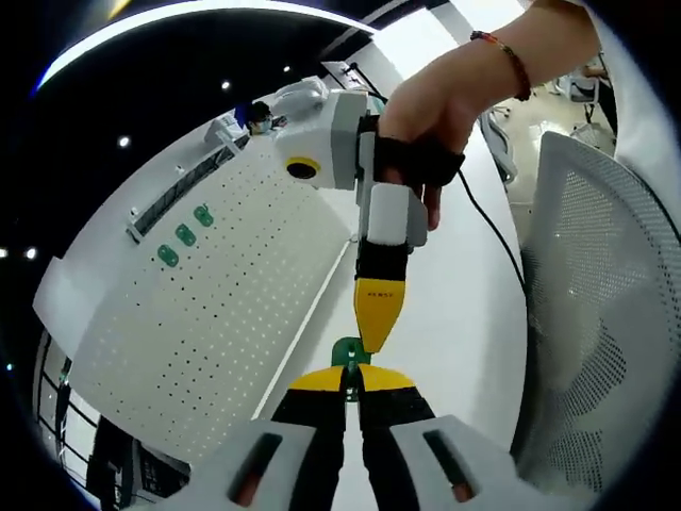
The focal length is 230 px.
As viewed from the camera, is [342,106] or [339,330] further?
[339,330]

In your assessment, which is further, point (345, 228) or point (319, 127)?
point (345, 228)

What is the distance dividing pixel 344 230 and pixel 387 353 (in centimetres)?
40.3

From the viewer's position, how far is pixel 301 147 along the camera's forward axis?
0.440 feet

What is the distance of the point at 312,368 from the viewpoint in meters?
0.373

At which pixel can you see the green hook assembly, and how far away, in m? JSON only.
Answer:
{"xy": [348, 352], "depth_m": 0.126}

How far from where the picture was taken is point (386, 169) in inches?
4.60

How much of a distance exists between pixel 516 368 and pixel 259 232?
0.489 m

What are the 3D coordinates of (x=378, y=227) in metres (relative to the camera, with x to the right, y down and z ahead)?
(0.016, -0.017, 0.112)

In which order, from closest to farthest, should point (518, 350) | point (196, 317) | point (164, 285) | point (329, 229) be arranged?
point (518, 350), point (164, 285), point (196, 317), point (329, 229)

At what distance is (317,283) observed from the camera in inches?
21.05

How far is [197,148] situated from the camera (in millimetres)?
2384

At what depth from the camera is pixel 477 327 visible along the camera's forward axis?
24.0 centimetres

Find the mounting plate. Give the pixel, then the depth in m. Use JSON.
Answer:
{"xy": [202, 319], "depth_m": 0.330}

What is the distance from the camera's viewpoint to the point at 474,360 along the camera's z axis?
214mm

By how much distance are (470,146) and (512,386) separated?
0.691 meters

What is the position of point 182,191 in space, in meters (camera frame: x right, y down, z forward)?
(-2.008, -0.855, 2.135)

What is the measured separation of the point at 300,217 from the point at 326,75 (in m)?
5.925

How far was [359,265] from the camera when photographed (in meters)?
0.121
